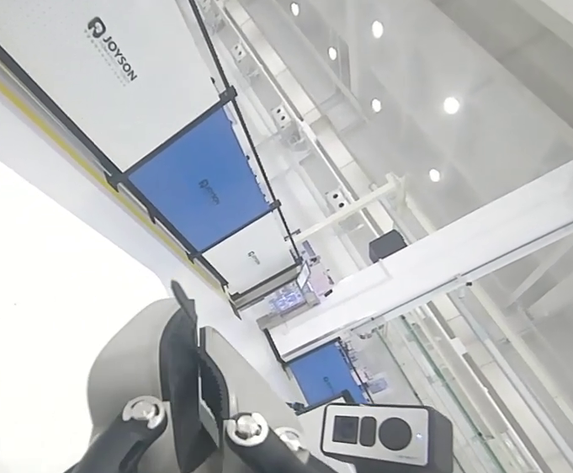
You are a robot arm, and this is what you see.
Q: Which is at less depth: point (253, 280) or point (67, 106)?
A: point (67, 106)
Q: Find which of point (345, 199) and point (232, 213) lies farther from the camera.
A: point (345, 199)
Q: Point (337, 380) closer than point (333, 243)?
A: Yes.
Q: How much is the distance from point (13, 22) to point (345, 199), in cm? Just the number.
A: 510
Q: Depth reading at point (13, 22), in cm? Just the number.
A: 173
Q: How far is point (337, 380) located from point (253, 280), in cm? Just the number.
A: 144
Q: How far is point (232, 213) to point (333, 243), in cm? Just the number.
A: 293
